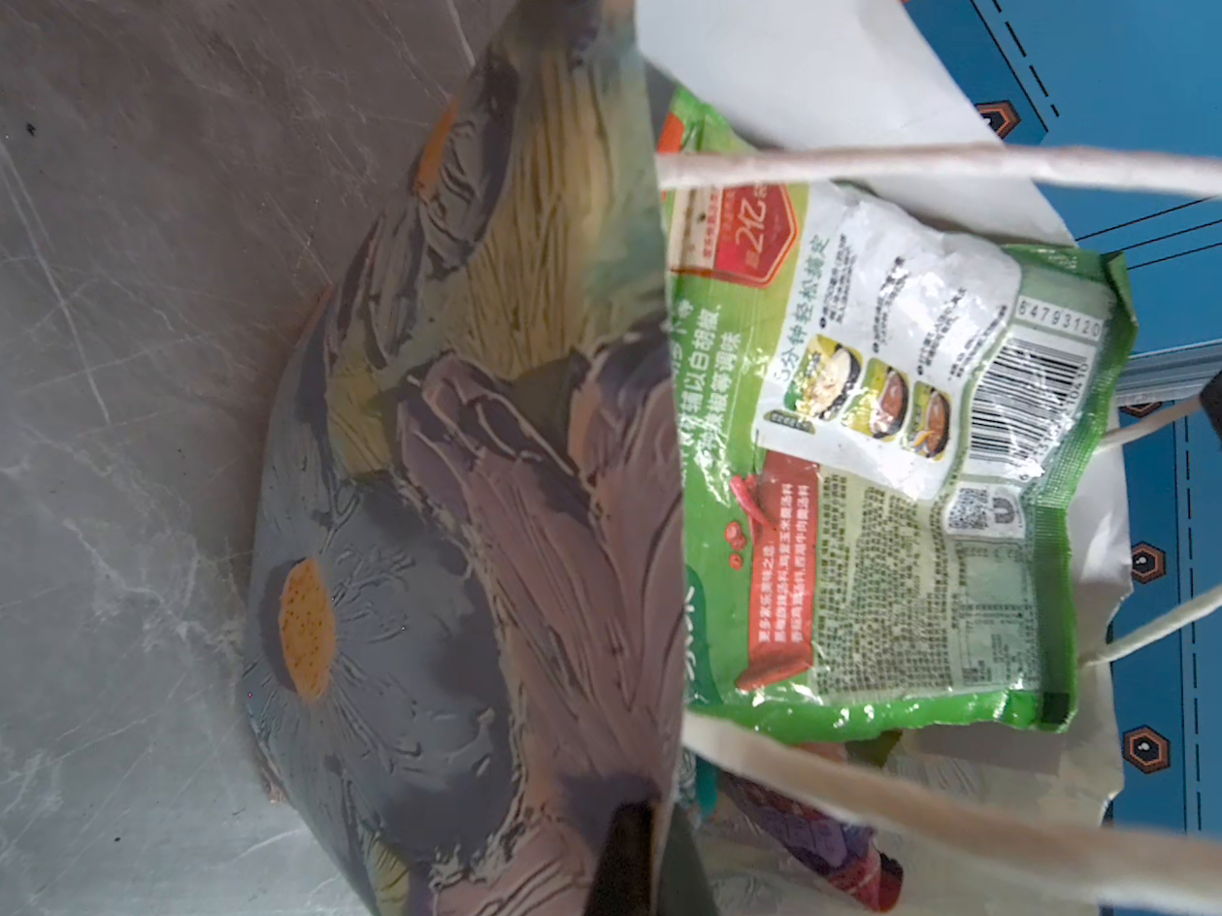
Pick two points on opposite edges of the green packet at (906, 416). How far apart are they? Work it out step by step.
Physical size ~ 12.3 cm
Opposite edges: (896, 207), (922, 725)
Size in the image = sqrt((922 - 896)**2 + (725 - 207)**2) = 519 px
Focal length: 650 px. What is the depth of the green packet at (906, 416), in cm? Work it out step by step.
Depth = focal length * physical size / size in the image = 650 * 12.3 / 519 = 15.4 cm
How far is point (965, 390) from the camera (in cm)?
16.2
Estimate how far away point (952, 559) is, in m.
0.177
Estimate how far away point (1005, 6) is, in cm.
44.9
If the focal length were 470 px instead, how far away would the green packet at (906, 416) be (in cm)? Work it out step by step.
Depth = focal length * physical size / size in the image = 470 * 12.3 / 519 = 11.1 cm
